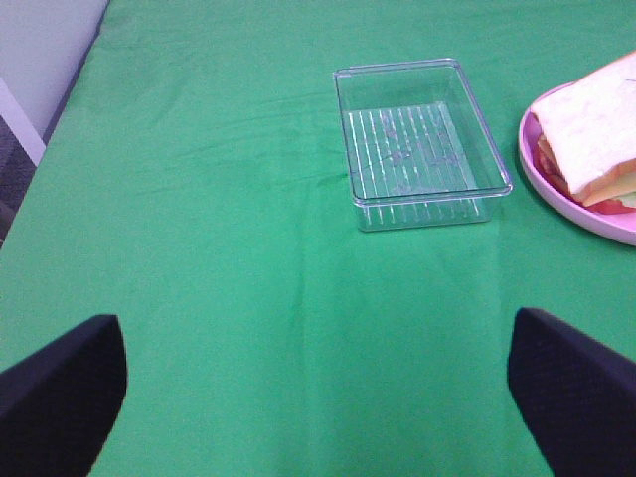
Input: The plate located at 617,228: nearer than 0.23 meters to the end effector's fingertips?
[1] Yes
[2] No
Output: 2
